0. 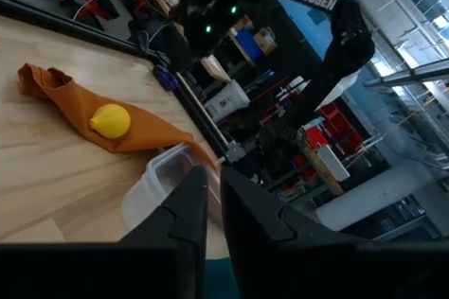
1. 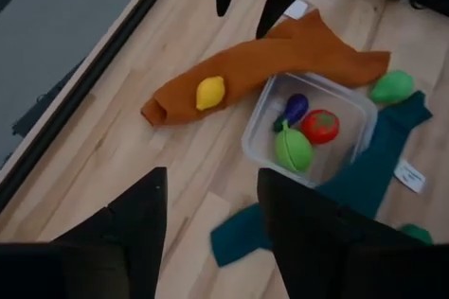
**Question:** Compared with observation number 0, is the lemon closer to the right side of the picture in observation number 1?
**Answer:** Yes.

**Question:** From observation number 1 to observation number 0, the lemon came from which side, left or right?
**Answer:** Right.

